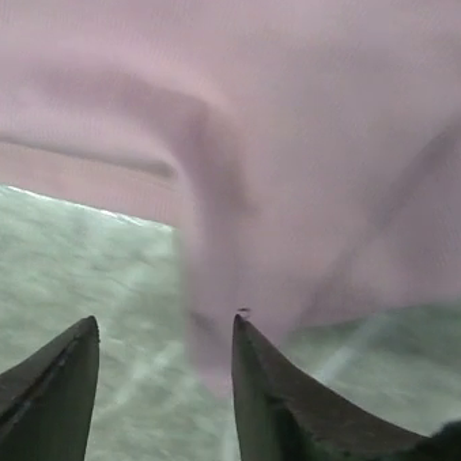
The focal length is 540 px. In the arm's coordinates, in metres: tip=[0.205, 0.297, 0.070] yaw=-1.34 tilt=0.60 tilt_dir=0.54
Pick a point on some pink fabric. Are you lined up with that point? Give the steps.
Pink fabric: at (272, 99)
Spot straight below the gripper: (198, 276)
Gap right in the image ≈ 0.025 m
Gap up in the image ≈ 0.061 m
Image right, in the arm's axes = (cos(yaw), sin(yaw)) = (cos(-1.34), sin(-1.34)) = (0.229, -0.973)
Image up, in the arm's axes = (-sin(yaw), cos(yaw)) = (0.973, 0.229)
Move = gap right × image right + gap up × image up = 0.025 × (0.229, -0.973) + 0.061 × (0.973, 0.229) = (0.065, -0.010) m
Target = tip + move = (0.205, 0.297) + (0.065, -0.010) = (0.270, 0.287) m
Length of the move = √(0.065² + (-0.010)²) = 0.066 m
Lined up (within 0.02 m)? 0.066 ≥ 0.02, so no
